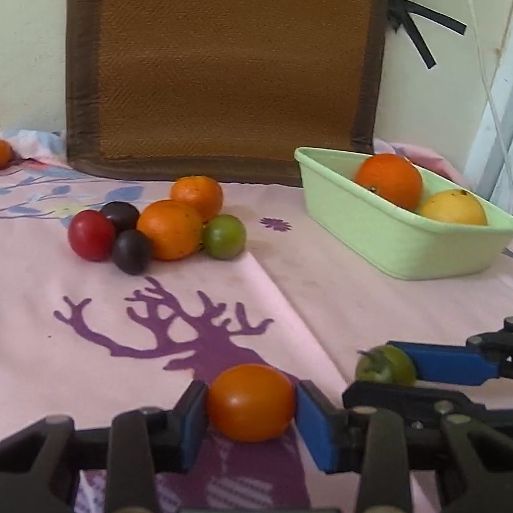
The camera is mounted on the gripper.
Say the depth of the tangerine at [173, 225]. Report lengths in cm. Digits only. 24.6
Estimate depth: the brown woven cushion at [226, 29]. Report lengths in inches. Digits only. 16.0
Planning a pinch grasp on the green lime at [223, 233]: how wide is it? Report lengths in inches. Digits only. 1.1
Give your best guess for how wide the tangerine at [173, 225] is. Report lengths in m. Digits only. 0.034
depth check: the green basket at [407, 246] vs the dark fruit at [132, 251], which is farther green basket
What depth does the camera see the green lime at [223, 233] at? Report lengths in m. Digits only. 0.261
